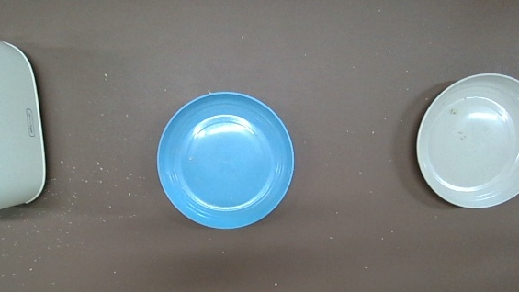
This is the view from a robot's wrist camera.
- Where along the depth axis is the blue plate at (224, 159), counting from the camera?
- approximately 53.5 centimetres
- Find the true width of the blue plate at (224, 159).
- approximately 19.8 centimetres
